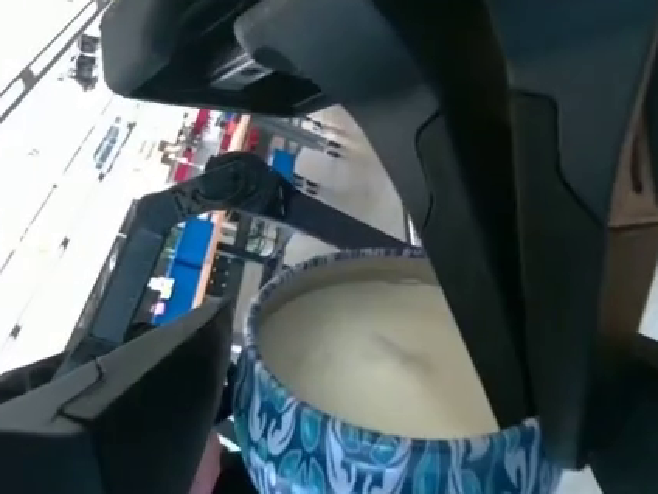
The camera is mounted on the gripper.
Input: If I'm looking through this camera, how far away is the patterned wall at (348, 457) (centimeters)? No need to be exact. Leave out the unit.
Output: 7
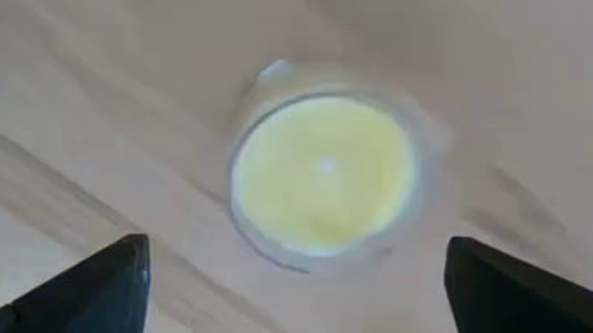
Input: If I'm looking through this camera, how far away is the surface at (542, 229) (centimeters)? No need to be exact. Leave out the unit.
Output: 20
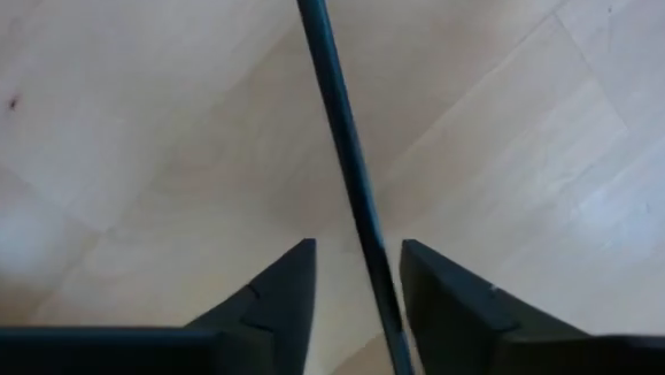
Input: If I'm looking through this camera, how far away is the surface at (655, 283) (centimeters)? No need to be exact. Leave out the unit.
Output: 14
